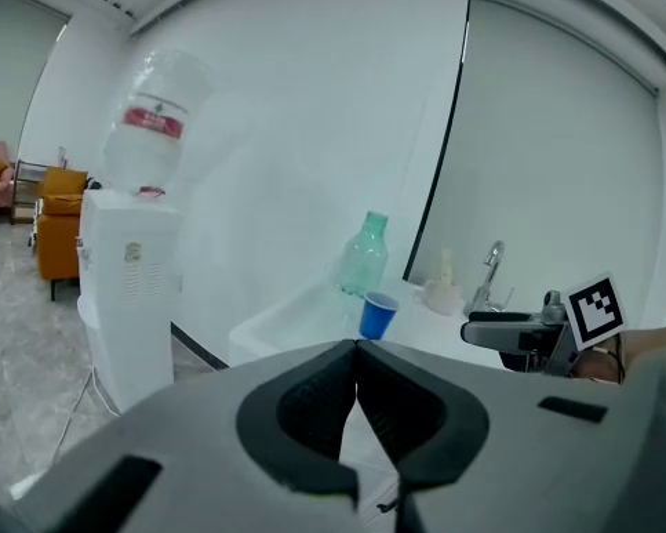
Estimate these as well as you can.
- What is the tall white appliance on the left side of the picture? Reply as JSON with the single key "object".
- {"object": "water dispenser"}
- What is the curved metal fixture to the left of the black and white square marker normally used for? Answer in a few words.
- Dispensing water at a sink
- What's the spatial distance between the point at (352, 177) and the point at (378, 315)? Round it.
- 51cm
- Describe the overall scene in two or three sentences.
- A gripper with dark jaws is in the foreground, facing a white basin area with a few items and a metal tap beside a white wall. A second gripper with a black and white square marker is on the right. On the left, the room has a grey floor, a white machine and some orange-brown furniture.
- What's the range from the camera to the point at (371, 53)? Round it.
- 58cm
